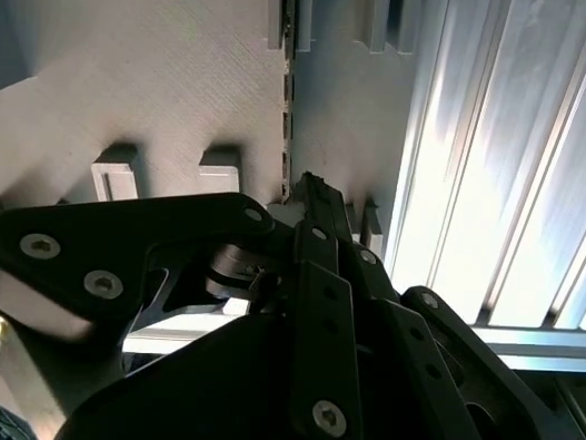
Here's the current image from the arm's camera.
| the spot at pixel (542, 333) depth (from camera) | 26.3cm. |
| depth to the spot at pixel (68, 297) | 7.1cm. |
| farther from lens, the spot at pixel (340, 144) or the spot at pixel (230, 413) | The spot at pixel (340, 144). |
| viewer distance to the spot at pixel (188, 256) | 10.0cm. |
